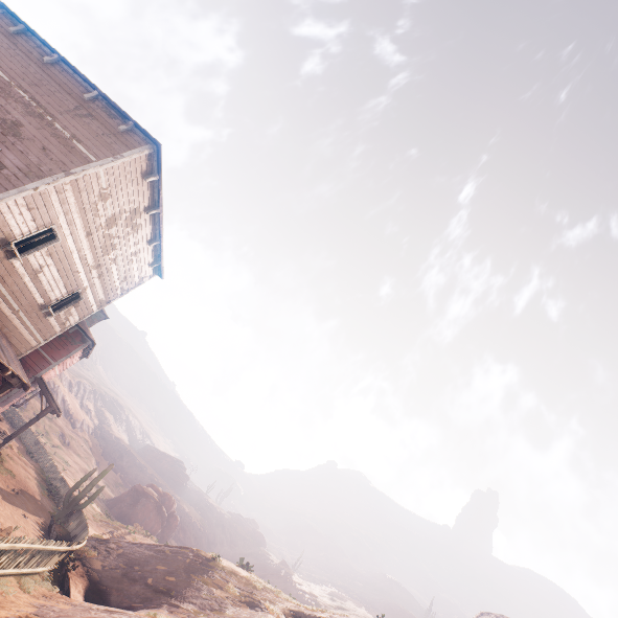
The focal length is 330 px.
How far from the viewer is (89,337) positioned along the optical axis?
19.5m

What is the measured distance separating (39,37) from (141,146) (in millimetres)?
5878

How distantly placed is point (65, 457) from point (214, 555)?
3329 cm

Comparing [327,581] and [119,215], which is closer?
[119,215]

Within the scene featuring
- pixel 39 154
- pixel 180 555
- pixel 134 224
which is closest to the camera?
pixel 39 154

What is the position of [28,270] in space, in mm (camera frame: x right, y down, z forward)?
(-9534, -1328, 11459)

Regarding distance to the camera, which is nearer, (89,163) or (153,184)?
(89,163)

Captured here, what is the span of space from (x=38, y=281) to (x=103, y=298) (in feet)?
12.6

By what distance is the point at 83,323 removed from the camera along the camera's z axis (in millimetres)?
20168

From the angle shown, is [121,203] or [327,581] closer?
[121,203]

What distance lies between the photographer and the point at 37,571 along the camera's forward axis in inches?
441

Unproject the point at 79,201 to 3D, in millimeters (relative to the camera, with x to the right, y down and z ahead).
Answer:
(-7560, -3569, 11087)

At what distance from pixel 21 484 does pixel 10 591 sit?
11680 millimetres

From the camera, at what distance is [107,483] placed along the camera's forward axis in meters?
52.0

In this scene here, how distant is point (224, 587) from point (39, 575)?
28.9 ft

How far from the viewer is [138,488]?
42220 millimetres

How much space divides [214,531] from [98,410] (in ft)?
112

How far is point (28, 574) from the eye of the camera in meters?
11.0

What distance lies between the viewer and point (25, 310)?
12651 mm

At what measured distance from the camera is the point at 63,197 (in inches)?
413

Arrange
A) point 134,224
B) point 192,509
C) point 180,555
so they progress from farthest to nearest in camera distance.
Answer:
point 192,509
point 180,555
point 134,224

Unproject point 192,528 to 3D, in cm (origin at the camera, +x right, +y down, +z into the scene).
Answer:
(-2141, 4050, 6235)

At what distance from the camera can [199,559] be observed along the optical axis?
18342 mm
